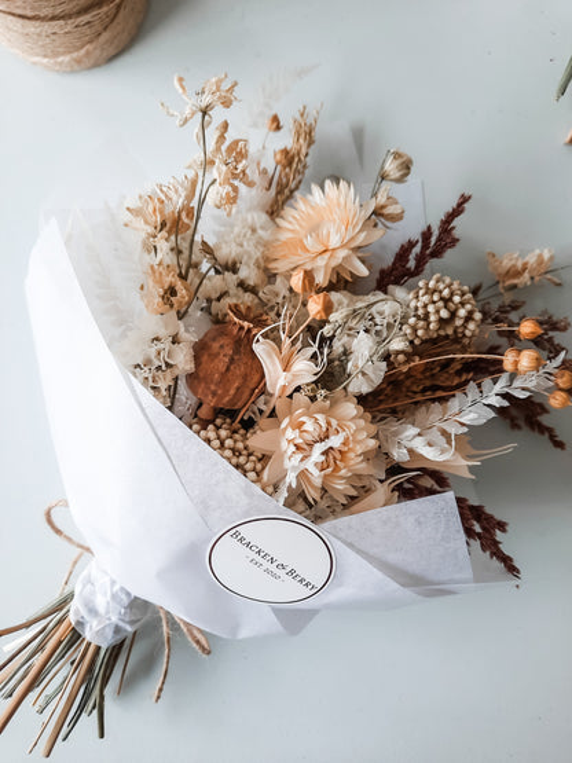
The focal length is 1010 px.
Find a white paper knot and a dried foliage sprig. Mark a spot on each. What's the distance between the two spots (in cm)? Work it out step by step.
White paper knot: pixel (105, 608), depth ≈ 45.3 cm
Dried foliage sprig: pixel (293, 160), depth ≈ 43.0 cm
Offset across the image ≈ 21.3 cm
Depth offset = 45.3 - 43.0 = 2.3 cm
Distance = √(offset across the image² + depth offset²) = √(21.3² + 2.3²) = 21.4 cm
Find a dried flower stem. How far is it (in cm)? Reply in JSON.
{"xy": [200, 195], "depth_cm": 38.9}
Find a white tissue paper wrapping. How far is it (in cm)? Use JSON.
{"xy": [179, 472], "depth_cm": 38.4}
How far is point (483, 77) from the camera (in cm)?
47.9
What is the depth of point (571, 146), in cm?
47.4
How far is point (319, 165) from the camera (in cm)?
46.8
